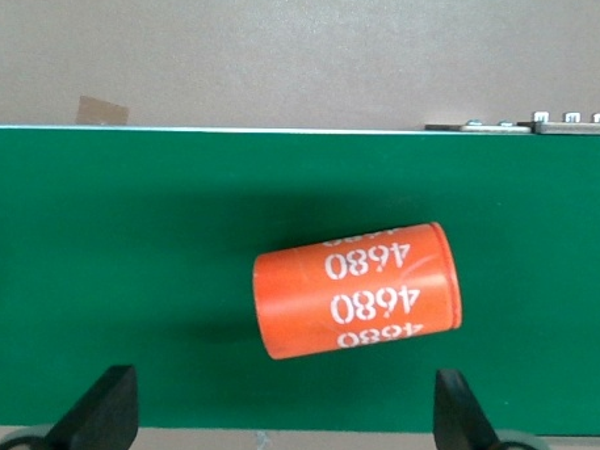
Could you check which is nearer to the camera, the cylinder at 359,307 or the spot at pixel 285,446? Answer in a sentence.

In the comparison between the cylinder at 359,307 and the spot at pixel 285,446, the closer to the camera is the cylinder at 359,307.

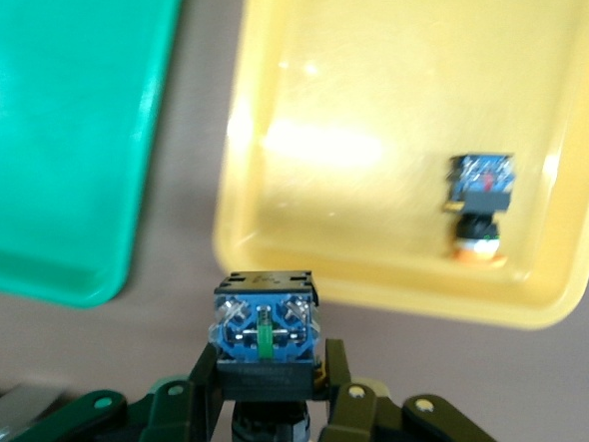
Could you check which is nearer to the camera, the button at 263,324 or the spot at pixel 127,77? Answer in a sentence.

In the comparison between the button at 263,324 and the spot at pixel 127,77, the closer to the camera is the button at 263,324.

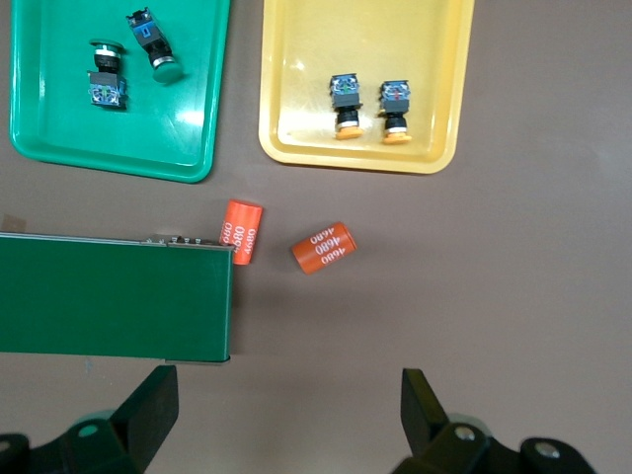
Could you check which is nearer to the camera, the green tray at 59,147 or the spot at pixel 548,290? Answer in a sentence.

In the comparison between the green tray at 59,147 and the spot at pixel 548,290, the closer to the camera is the green tray at 59,147.

